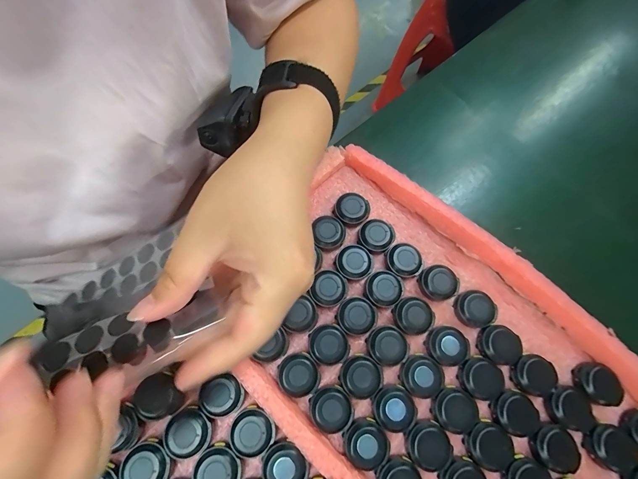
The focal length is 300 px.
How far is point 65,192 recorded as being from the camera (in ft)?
0.646

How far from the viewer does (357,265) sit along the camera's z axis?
24.5cm

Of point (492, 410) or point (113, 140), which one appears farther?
point (492, 410)

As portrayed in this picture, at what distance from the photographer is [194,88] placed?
0.212m

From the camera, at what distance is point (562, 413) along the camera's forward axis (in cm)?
21.4

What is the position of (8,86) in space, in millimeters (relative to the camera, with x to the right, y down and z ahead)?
(-166, -82, 160)

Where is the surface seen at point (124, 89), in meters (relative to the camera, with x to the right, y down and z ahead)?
(-0.120, -0.093, 0.185)

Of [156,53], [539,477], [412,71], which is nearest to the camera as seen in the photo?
[156,53]

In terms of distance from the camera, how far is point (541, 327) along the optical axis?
245 mm

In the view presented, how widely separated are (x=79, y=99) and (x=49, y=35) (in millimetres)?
31

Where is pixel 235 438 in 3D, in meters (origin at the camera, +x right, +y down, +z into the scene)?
(-0.056, 0.133, 0.201)

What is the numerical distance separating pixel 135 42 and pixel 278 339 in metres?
0.210

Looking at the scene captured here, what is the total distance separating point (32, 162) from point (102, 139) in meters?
0.039

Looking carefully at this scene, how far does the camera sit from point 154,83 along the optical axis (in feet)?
0.623

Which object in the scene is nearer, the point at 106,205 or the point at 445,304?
the point at 106,205

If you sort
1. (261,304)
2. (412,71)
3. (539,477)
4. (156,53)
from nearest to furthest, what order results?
(261,304), (156,53), (539,477), (412,71)

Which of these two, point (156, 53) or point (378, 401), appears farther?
point (378, 401)

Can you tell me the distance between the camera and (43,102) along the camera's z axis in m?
0.171

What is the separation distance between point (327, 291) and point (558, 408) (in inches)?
7.32

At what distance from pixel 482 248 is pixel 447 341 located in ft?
0.275

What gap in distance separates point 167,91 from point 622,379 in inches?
15.15

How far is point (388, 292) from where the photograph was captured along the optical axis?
0.781 feet

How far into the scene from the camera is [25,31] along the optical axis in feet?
0.502
